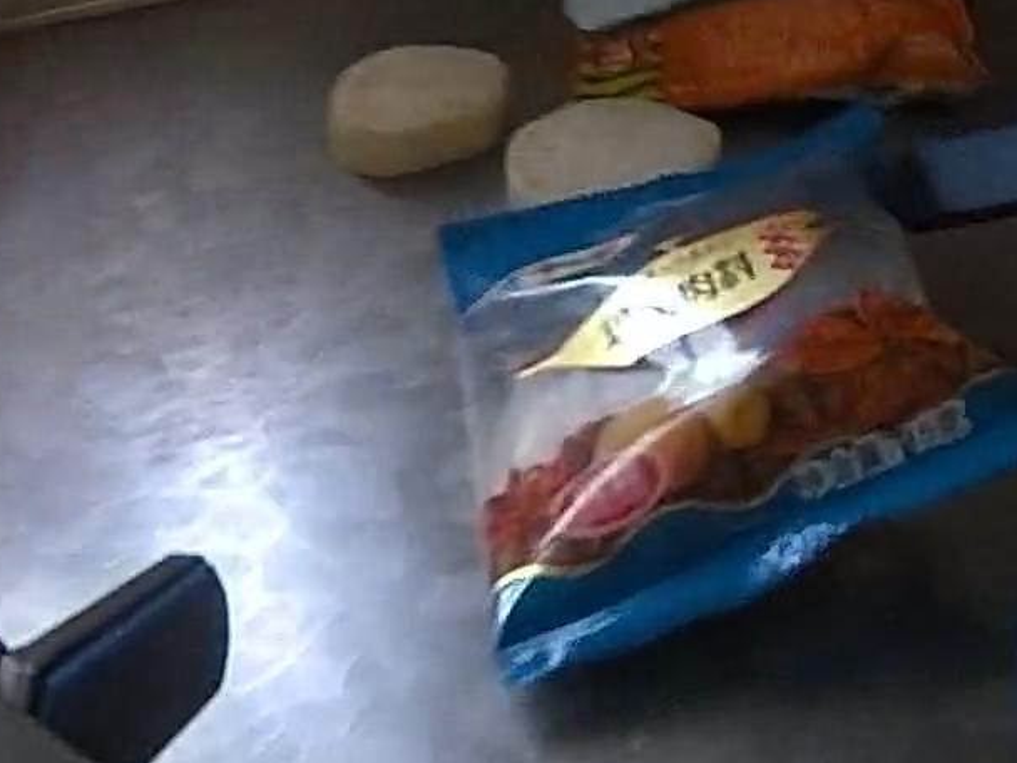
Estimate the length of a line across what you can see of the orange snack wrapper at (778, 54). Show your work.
True span ≈ 11.1 cm
Edge pixels: (579, 92), (970, 19)
Span in the image = √((970 - 579)² + (92 - 19)²) = 398 px
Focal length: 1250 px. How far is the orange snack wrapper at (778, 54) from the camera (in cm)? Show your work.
Distance from the camera = focal length × true span / span in the image = 1250 × 11.1 / 398 = 34.9 cm
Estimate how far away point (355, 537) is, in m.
0.21
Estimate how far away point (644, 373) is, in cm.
20.0
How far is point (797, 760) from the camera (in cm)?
16.7
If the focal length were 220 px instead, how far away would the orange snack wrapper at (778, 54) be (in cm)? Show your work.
Distance from the camera = focal length × true span / span in the image = 220 × 11.1 / 398 = 6.1 cm
